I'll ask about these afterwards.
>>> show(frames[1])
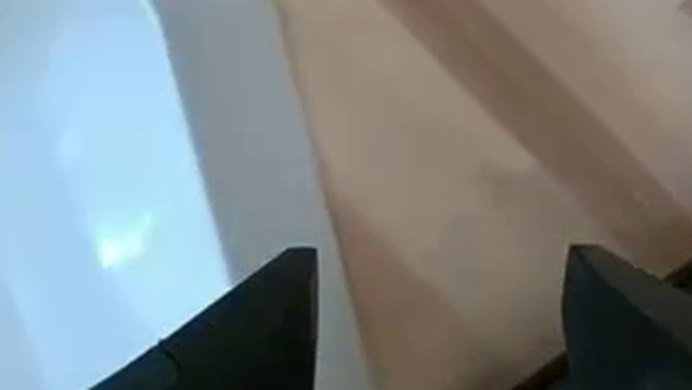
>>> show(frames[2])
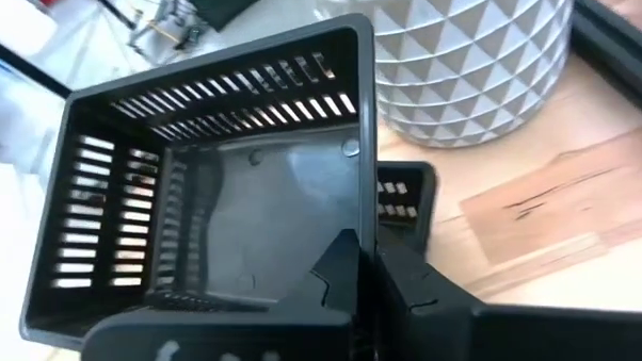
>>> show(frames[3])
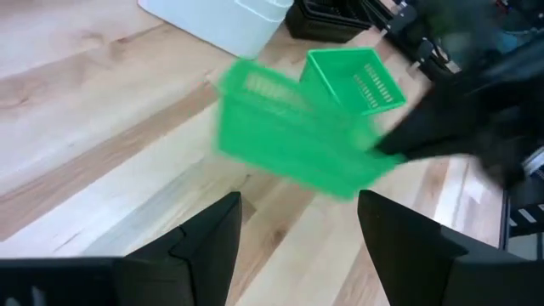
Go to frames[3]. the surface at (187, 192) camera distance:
11.2 in.
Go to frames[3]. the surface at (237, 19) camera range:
13.7 in.
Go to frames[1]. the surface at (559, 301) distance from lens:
9.9 in.
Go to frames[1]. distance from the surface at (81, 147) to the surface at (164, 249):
1.7 in.
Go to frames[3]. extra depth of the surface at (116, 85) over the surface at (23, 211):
3.2 in.
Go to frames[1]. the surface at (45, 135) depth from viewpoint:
10.6 in.
